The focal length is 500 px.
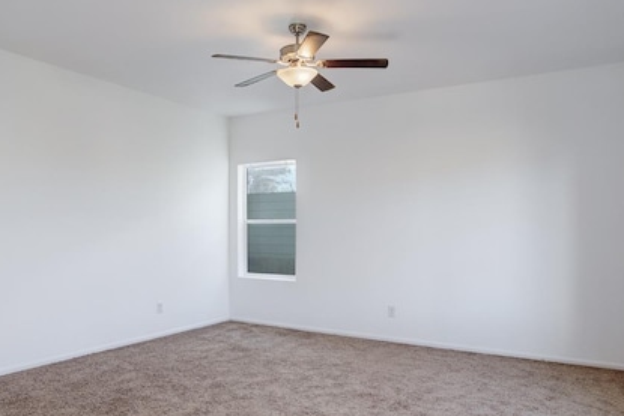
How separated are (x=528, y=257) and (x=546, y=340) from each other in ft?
2.48

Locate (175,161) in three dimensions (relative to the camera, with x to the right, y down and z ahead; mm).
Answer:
(-1543, -518, 5490)

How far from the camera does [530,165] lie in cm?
470

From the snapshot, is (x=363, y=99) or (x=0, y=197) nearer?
(x=0, y=197)

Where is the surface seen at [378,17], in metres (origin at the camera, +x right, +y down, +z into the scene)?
(0.43, -1.25, 3.39)

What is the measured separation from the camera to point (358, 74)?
15.0 ft

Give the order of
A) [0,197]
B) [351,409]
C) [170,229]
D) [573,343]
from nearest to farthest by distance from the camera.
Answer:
[351,409]
[0,197]
[573,343]
[170,229]

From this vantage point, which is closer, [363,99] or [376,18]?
[376,18]

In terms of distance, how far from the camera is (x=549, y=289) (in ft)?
15.0

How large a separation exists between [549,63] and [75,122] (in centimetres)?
417

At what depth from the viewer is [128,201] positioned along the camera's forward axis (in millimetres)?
4915

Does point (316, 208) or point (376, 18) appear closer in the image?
point (376, 18)

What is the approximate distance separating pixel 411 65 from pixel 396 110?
37.1 inches

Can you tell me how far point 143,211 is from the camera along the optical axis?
5.08m

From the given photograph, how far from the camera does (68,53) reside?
156 inches

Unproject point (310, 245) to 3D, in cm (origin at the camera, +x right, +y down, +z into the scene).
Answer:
(-3, 44, 573)

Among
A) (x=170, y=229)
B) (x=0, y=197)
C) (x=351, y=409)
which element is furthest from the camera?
(x=170, y=229)

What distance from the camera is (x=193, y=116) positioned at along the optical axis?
5.76m

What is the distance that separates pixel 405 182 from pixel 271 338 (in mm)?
2164

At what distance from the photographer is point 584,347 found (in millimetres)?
4448

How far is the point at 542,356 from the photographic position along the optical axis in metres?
4.58

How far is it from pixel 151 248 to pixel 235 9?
284 centimetres

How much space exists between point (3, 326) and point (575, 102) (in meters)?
5.17
